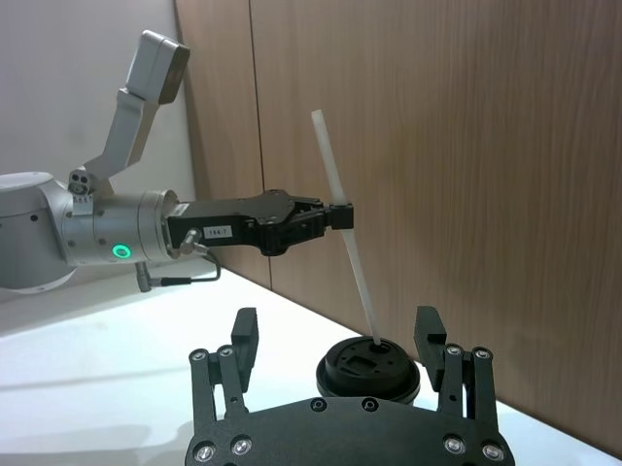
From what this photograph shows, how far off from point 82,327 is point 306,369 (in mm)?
444

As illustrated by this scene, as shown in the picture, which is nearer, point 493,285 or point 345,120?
point 493,285

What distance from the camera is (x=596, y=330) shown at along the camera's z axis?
0.343 metres

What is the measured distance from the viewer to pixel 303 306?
2.374 ft

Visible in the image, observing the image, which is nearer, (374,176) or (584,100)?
(584,100)

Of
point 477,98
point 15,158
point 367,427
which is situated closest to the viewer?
point 367,427

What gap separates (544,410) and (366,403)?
1.266 feet

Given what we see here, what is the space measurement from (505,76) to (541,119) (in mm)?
55

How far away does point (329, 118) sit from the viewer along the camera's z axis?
0.559 meters

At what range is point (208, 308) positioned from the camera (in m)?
0.723

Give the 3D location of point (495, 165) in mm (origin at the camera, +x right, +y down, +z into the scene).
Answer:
(184, -68, 384)

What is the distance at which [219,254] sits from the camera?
0.984 m

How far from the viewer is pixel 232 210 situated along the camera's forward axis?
0.301 m

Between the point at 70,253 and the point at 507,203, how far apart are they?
0.397m

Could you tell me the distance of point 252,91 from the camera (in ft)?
2.300

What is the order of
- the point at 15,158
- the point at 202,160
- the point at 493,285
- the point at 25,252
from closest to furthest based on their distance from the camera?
1. the point at 25,252
2. the point at 493,285
3. the point at 15,158
4. the point at 202,160

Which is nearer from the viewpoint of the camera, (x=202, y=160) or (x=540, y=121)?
(x=540, y=121)

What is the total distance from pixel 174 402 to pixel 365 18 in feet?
1.751

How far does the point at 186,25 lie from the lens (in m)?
0.847

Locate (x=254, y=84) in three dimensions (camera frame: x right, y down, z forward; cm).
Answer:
(-10.7, -26.9, 69.1)

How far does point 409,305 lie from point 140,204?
36.5cm

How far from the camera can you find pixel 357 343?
0.362 metres

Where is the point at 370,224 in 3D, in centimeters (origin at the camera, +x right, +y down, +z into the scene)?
(8.1, -1.2, 54.1)
